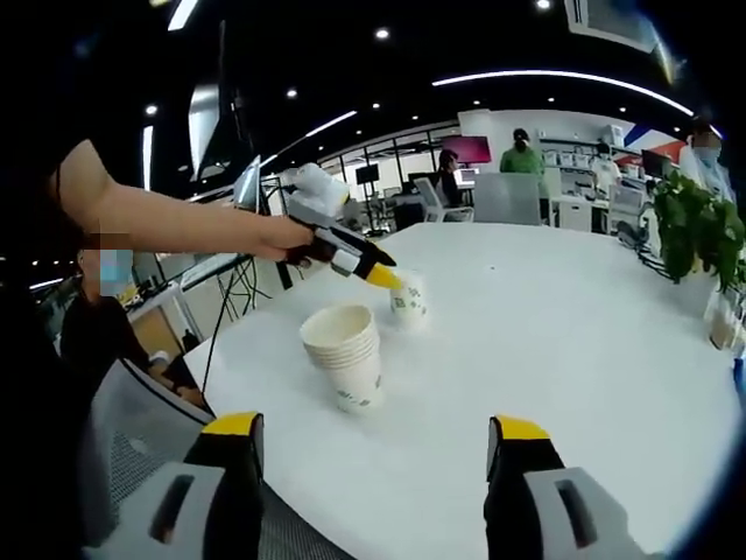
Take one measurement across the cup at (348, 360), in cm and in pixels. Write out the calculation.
Real span: about 12.1 cm
Edge pixels: (330, 307), (365, 411)
Span in pixels = sqrt((365 - 330)^2 + (411 - 307)^2) = 110 px
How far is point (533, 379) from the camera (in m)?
0.242
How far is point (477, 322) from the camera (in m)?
0.375
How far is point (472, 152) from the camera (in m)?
2.417
